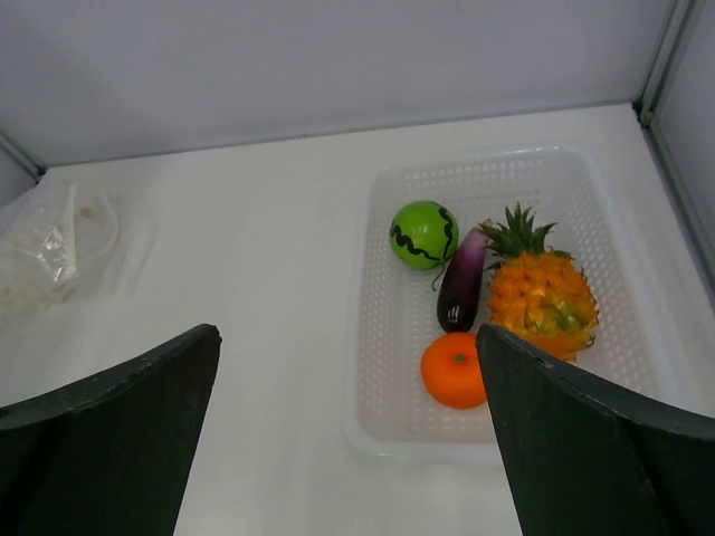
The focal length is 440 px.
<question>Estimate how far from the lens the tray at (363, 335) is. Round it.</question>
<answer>17 inches</answer>
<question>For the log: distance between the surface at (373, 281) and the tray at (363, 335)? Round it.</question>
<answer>3 inches</answer>
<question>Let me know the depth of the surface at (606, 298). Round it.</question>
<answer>17 inches</answer>
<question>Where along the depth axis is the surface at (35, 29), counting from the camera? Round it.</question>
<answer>27 inches</answer>
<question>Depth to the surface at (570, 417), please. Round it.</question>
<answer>3 inches</answer>
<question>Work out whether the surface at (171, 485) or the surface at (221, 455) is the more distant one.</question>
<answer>the surface at (221, 455)</answer>
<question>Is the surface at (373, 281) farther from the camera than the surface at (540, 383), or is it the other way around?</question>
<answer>the surface at (373, 281)</answer>
